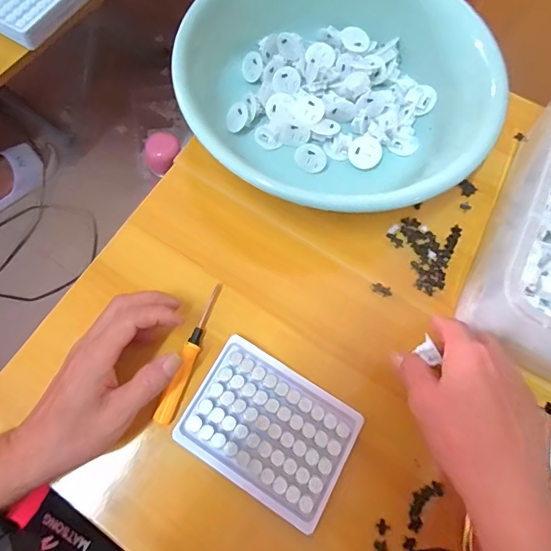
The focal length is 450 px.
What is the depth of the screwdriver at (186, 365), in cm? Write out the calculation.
Edges: (220, 285), (160, 425)
Physical size parallel to the image plane ≈ 13.5 cm
Size in pixels = sqrt((220 - 160)^2 + (425 - 285)^2) = 152 px
Depth = focal length * physical size / size in pixels = 450 * 13.5 / 152 = 40.0 cm
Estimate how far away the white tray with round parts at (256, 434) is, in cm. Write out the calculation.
Edges: (197, 389), (338, 480)
Physical size parallel to the image plane ≈ 14.3 cm
Size in pixels = sqrt((338 - 197)^2 + (480 - 389)^2) = 168 px
Depth = focal length * physical size / size in pixels = 450 * 14.3 / 168 = 38.3 cm
